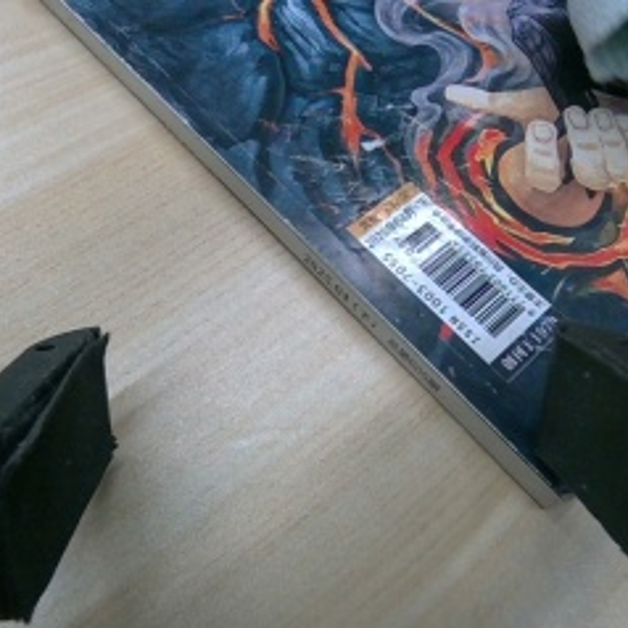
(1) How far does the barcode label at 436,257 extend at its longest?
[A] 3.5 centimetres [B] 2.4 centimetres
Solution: A
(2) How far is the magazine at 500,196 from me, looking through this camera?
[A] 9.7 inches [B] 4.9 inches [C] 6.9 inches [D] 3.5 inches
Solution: B
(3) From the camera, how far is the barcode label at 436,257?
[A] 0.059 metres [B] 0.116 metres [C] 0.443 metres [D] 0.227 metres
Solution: B
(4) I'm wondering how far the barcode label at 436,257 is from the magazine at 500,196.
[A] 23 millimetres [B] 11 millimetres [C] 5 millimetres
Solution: A
